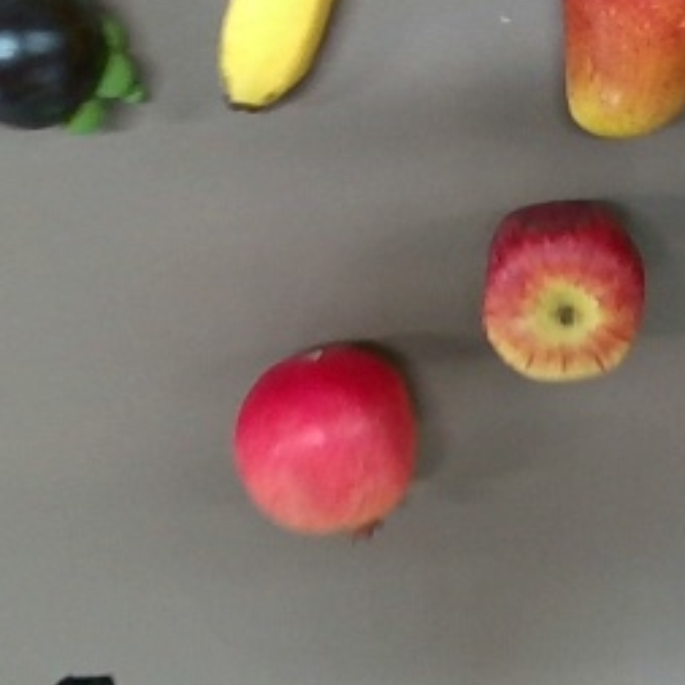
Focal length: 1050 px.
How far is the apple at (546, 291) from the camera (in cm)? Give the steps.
Real span ≈ 6.0 cm
Edges: (485, 291), (643, 291)
Span in pixels = 643 - 485 = 158 px
Distance = focal length × real span / span in pixels = 1050 × 6.0 / 158 = 39.9 cm
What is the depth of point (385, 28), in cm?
42.1
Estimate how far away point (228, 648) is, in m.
0.55
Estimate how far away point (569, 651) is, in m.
0.54
